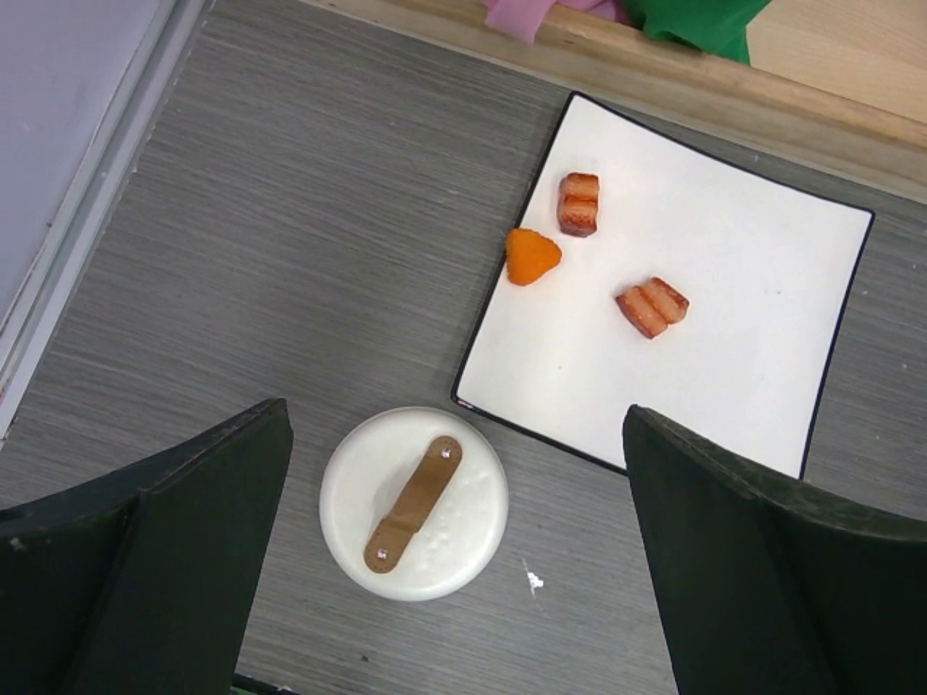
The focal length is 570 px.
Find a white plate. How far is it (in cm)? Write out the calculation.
Position in the image: (761, 254)
Edges: (559, 266), (824, 372)
Size in the image = sqrt((824 - 559)^2 + (372 - 266)^2) = 285 px
Real size: about 17.8 cm
Depth = focal length * real size / size in the image = 570 * 17.8 / 285 = 35.6 cm
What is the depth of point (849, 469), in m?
0.357
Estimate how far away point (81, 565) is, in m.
0.067
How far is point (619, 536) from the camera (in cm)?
34.1
